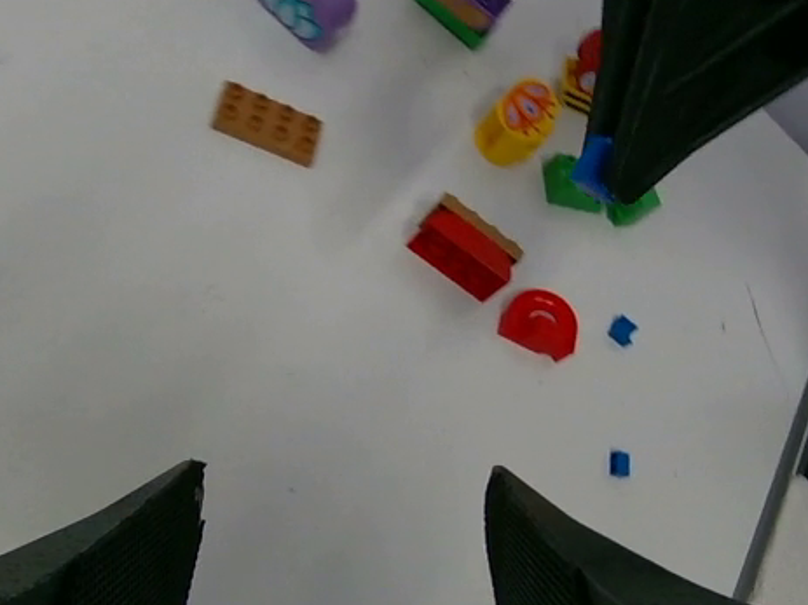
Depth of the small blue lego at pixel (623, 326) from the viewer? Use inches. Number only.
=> 19.0
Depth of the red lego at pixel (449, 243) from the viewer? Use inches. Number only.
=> 16.3
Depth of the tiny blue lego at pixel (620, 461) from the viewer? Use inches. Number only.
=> 17.5
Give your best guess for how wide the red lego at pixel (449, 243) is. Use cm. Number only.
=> 3.8
